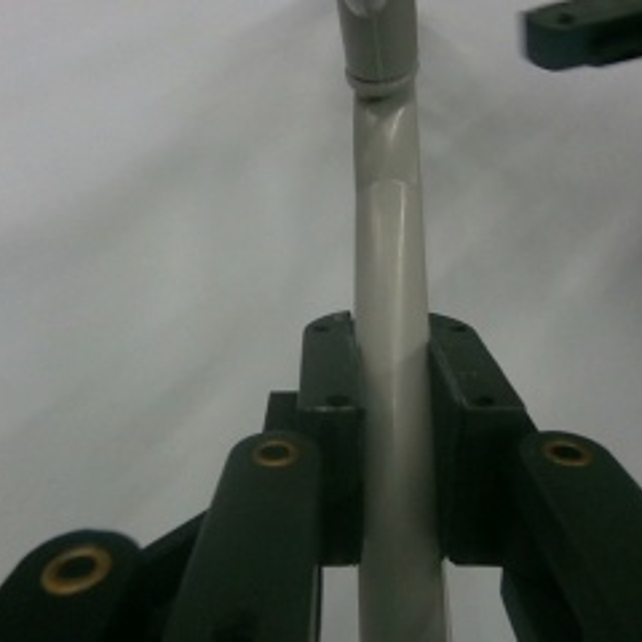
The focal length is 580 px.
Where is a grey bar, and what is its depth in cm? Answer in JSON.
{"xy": [391, 402], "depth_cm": 9.3}
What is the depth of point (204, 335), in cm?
18.8
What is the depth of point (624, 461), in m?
0.205
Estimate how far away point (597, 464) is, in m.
0.069
